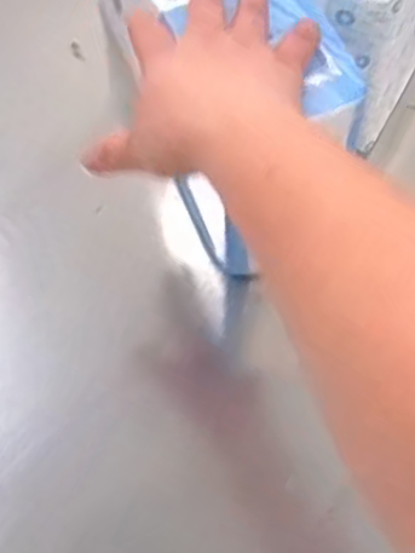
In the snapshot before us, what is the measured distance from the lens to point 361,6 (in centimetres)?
46.9

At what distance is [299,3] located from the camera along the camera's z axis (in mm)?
456

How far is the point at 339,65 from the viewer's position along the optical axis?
0.430 meters

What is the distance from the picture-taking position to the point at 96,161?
43.5 cm

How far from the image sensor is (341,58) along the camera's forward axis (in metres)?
0.433

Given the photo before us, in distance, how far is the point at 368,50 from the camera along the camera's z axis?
494mm

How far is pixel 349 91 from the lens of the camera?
422 millimetres

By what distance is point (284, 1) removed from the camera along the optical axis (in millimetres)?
454

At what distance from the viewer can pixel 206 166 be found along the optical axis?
347mm
